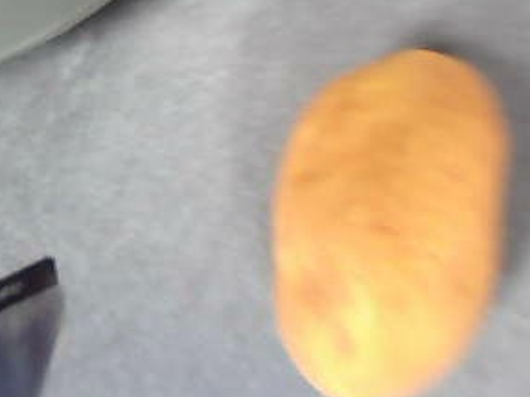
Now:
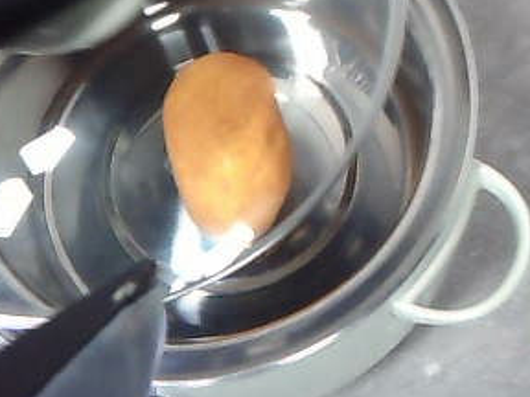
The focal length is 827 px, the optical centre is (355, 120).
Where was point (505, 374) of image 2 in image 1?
out of view
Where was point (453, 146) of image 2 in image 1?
out of view
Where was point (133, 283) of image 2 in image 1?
on the gripper
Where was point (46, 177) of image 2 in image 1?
out of view
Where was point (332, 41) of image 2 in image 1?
out of view
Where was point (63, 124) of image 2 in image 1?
out of view
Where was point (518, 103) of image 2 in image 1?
out of view
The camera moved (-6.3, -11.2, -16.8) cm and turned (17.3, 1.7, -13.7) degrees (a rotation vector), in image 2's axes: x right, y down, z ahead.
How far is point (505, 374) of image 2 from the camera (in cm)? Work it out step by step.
In image 1: out of view, so can't triangulate
Estimated depth ~ 43.3 cm
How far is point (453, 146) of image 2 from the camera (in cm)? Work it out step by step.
In image 1: out of view, so can't triangulate
Estimated depth ~ 33.8 cm
